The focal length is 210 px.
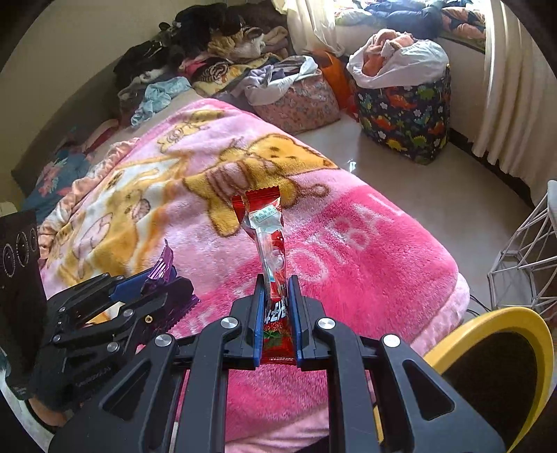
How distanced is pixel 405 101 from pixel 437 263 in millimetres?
830

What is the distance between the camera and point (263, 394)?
0.15 metres

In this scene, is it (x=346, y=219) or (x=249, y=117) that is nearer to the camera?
(x=346, y=219)

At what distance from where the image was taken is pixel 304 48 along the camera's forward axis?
3.732 ft

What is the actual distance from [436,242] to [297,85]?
1166mm

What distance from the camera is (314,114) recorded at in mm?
1159

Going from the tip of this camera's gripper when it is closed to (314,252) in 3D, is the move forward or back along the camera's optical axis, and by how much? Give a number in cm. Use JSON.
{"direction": "forward", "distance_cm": 8.9}

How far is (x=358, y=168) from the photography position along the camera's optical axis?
970 millimetres

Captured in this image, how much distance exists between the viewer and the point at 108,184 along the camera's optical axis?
1.663ft

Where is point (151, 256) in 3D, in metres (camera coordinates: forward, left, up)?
(0.255, 0.173, -0.039)

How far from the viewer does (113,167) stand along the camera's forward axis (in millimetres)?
579

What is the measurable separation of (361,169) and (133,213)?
959 mm

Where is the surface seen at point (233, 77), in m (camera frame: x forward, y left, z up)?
(1.228, 0.317, 1.087)

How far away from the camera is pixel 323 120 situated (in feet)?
3.96

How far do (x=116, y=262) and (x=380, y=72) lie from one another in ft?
3.45

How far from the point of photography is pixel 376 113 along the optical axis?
2.774 feet

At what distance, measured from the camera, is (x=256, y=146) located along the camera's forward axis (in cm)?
33.4

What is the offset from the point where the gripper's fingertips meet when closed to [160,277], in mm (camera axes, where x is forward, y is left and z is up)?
(2, 83, 3)

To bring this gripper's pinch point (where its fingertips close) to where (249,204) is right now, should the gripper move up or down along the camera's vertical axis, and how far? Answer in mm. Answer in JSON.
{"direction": "up", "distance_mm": 52}

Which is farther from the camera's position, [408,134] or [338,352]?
[408,134]

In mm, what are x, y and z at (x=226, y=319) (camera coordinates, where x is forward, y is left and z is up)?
(80, 21, -37)

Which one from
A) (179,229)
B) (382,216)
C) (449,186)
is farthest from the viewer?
(449,186)

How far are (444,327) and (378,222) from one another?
0.453ft

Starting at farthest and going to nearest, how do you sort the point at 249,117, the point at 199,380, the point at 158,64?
the point at 158,64 → the point at 249,117 → the point at 199,380

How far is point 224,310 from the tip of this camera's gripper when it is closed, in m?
0.10

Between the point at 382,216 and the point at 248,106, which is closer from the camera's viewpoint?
the point at 382,216

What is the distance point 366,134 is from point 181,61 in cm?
136.5
